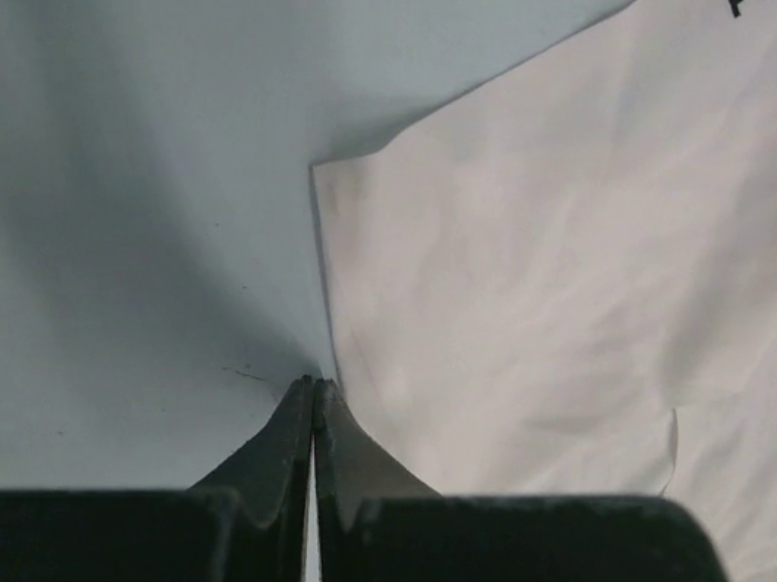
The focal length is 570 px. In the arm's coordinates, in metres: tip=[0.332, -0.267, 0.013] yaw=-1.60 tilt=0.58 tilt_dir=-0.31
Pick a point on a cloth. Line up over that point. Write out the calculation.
Cloth: pixel (555, 257)
Going straight down, the gripper lands at: (309, 378)
Offset right in the picture ~ 0.066 m
Offset up in the picture ~ 0.030 m
Picture right, in the arm's axes = (cos(yaw), sin(yaw)) = (cos(-1.60), sin(-1.60)) = (-0.029, -1.000)
Picture up, in the arm's axes = (-sin(yaw), cos(yaw)) = (1.000, -0.029)
Move = offset right * picture right + offset up * picture up = 0.066 * (-0.029, -1.000) + 0.030 * (1.000, -0.029) = (0.028, -0.067) m
Target = tip + move = (0.332, -0.267) + (0.028, -0.067) = (0.360, -0.334) m
Length of the move = sqrt(0.028**2 + (-0.067)**2) = 0.073 m
Lined up to begin with (within 0.02 m)? 0.073 >= 0.02, so no
